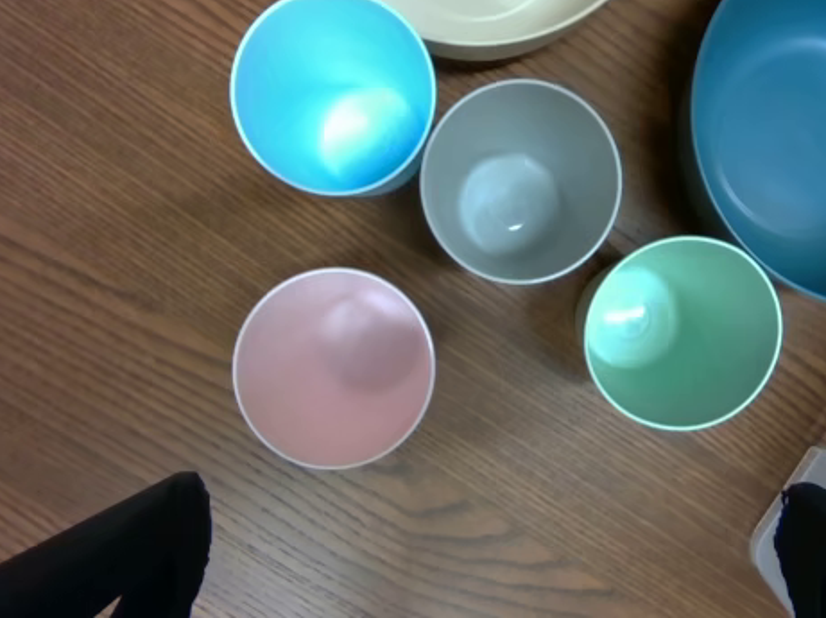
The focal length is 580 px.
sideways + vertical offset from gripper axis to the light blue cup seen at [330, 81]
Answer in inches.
3.2 to the left / 1.7 up
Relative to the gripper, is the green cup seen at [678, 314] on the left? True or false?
false
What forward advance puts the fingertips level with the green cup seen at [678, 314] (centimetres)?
20.0
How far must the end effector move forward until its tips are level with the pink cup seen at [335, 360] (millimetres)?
180
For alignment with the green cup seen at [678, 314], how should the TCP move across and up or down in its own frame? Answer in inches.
3.7 to the right / 2.7 down
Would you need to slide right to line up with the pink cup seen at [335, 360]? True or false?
false
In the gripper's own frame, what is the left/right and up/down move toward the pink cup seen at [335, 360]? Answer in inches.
3.3 to the left / 3.4 down
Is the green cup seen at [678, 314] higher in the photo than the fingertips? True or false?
true
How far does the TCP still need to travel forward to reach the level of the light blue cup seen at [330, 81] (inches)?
8.9
